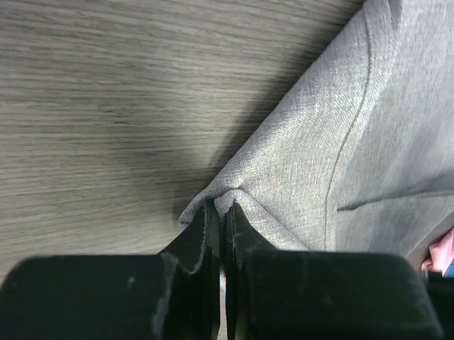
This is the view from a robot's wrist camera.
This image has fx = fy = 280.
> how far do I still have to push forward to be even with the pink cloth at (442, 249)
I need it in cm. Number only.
5.7
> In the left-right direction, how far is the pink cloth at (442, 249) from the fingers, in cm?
right: 26.5
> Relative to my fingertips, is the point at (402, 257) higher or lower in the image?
lower
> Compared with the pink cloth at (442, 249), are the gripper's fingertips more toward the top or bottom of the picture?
top
